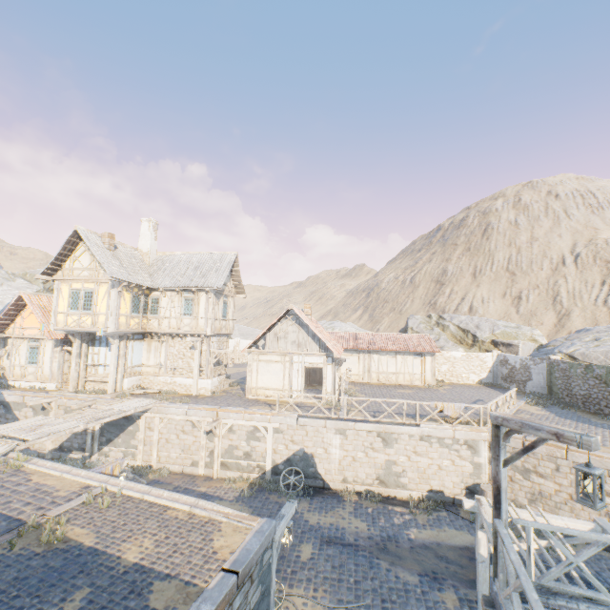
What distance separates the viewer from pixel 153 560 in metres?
5.78

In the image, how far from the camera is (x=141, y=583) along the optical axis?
17.3ft

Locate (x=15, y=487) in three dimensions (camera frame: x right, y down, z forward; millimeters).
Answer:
(-7691, 4853, 8109)

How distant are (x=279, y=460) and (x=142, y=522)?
374 inches

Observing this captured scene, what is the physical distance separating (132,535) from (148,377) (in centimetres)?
1601

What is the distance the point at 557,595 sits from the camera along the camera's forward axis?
5289 mm

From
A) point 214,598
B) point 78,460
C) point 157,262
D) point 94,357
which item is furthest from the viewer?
point 157,262

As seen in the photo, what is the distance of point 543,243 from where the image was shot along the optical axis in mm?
61969

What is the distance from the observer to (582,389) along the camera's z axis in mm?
19828

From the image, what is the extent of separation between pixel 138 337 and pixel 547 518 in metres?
22.1

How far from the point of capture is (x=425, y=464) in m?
14.5

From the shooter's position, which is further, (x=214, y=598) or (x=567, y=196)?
(x=567, y=196)

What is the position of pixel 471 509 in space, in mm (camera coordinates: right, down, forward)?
(4691, 5766, 8602)

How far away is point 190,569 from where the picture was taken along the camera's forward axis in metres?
5.61

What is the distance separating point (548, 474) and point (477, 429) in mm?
2839

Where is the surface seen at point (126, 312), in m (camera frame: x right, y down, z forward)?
(-11.03, 0.44, 18.83)

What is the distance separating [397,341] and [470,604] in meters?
20.6

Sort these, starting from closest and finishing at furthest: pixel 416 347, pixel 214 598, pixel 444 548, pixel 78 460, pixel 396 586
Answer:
1. pixel 214 598
2. pixel 396 586
3. pixel 444 548
4. pixel 78 460
5. pixel 416 347

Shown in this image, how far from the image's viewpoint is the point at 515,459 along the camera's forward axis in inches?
211

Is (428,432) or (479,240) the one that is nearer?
(428,432)

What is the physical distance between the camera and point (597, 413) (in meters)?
18.6

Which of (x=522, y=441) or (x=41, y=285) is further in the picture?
(x=41, y=285)

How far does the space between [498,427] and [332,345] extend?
14.1m
